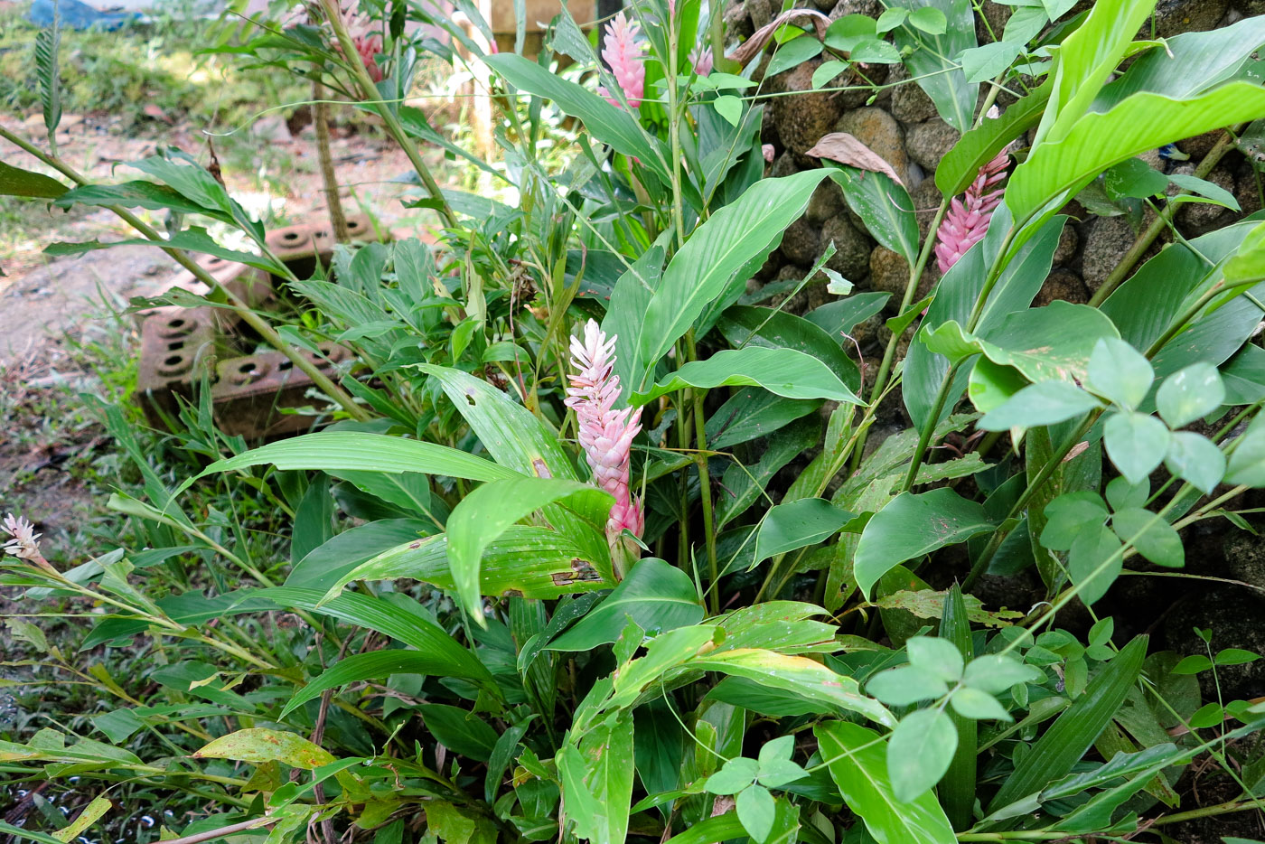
The pink ginger flower at (606, 426) less wide than 9cm?
(A) No (B) Yes
Answer: B
Quick check: width of the rounded stone at (802, 107)?
(A) 10.5cm (B) 5.8cm
Answer: A
Please, the length of the pink ginger flower at (606, 426)?
(A) 30.2cm (B) 18.8cm
Answer: B
